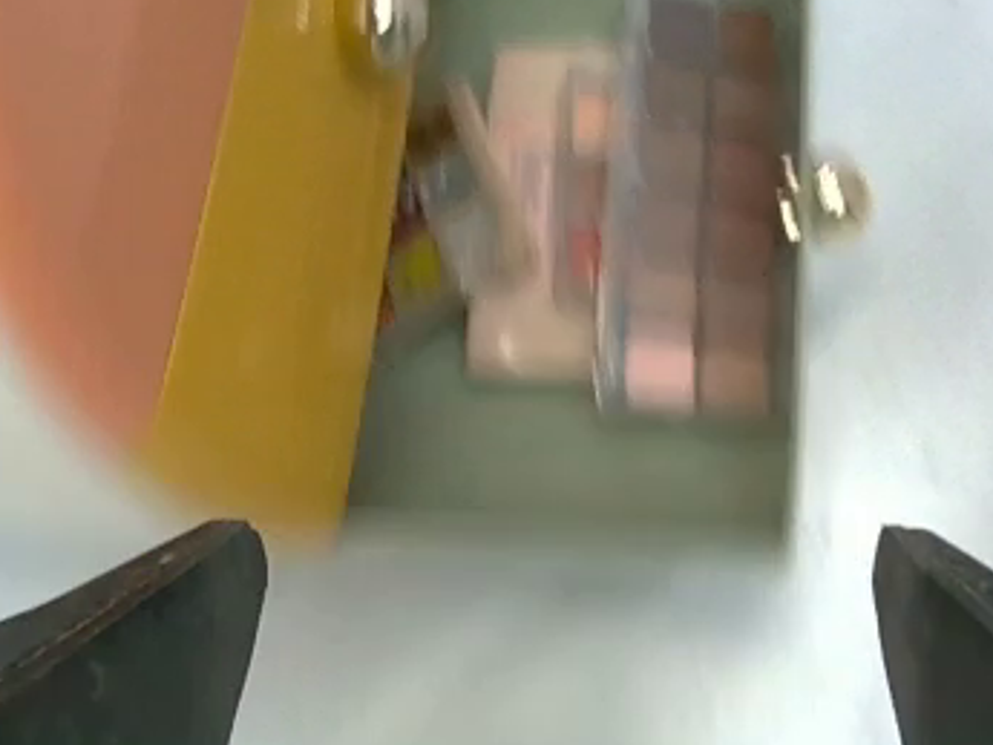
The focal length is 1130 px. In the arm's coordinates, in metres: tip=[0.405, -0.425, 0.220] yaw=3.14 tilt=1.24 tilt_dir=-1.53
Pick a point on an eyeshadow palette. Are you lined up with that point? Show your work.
Eyeshadow palette: pixel (697, 257)
Spot straight below the gripper: (665, 708)
Offset right in the image ≈ 0.015 m
Offset up in the image ≈ 0.117 m
Image right, in the arm's axes = (cos(yaw), sin(yaw)) = (cos(3.14), sin(3.14)) = (-1.000, 0.002)
Image up, in the arm's axes = (-sin(yaw), cos(yaw)) = (-0.002, -1.000)
Move = offset right × image right + offset up × image up = 0.015 × (-1.000, 0.002) + 0.117 × (-0.002, -1.000) = (-0.015, -0.117) m
Target = tip + move = (0.405, -0.425) + (-0.015, -0.117) = (0.390, -0.542) m
Length of the move = √((-0.015)² + (-0.117)²) = 0.118 m
Lined up (within 0.02 m)? 0.118 ≥ 0.02, so no
